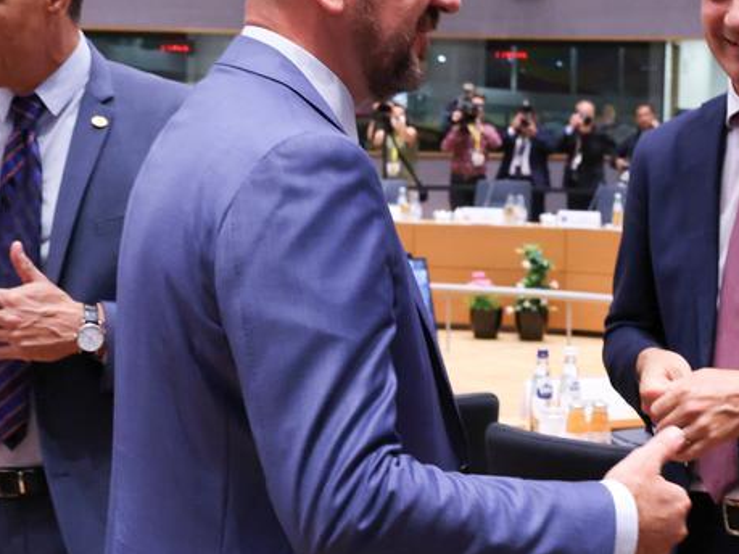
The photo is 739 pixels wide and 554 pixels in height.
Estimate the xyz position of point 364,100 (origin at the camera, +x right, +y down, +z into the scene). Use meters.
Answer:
(-0.01, -0.21, 1.95)

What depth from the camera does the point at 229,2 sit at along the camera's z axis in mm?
16724

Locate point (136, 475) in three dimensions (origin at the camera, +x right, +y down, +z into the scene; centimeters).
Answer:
(-25, 22, 182)

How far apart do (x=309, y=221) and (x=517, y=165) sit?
1297 cm

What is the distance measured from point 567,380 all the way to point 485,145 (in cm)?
1002

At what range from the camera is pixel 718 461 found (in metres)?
2.42

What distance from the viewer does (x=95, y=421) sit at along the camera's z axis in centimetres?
257

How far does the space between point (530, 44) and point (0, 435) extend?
14900 millimetres

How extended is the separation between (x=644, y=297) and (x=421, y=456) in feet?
3.27

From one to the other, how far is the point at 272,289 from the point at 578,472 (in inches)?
65.4

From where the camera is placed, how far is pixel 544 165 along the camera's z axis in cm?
1510

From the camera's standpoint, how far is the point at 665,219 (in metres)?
2.59

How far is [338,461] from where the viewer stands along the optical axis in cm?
159

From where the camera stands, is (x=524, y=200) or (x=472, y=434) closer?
(x=472, y=434)

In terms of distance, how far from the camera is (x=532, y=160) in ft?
49.3

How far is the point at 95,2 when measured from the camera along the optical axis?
16.5 metres

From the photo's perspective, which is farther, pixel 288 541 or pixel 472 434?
pixel 472 434

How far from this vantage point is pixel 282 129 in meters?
1.72

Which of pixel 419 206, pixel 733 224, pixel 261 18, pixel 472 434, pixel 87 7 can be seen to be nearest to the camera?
pixel 261 18

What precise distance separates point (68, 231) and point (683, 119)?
3.26 ft

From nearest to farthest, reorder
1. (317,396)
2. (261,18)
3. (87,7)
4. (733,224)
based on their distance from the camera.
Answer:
(317,396), (261,18), (733,224), (87,7)

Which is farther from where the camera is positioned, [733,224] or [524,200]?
[524,200]

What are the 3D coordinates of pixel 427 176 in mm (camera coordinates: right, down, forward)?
(581, -1004, 16635)
